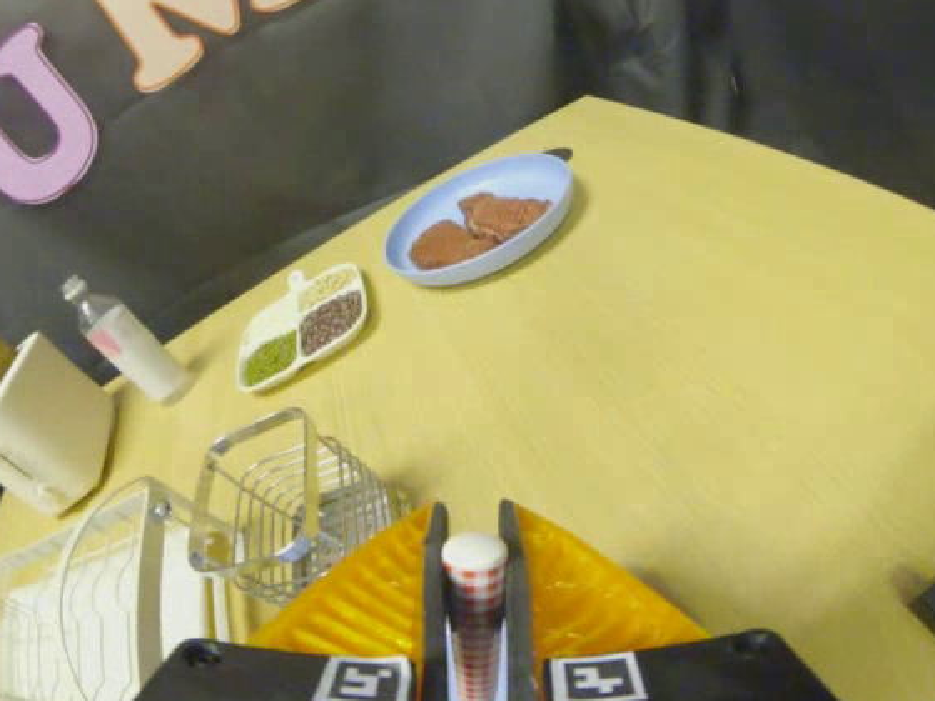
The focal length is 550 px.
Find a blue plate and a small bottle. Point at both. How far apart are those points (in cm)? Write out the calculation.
Blue plate: at (521, 174), depth ≈ 56.8 cm
Small bottle: at (112, 329), depth ≈ 52.3 cm
Difference across the image ≈ 49.8 cm
Depth difference = 56.8 − 52.3 = 4.5 cm
Total distance = √(difference across the image² + depth difference²) = √(49.8² + 4.5²) = 50.0 cm
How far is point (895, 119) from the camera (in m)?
0.626
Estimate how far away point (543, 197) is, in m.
0.523
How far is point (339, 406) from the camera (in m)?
0.423
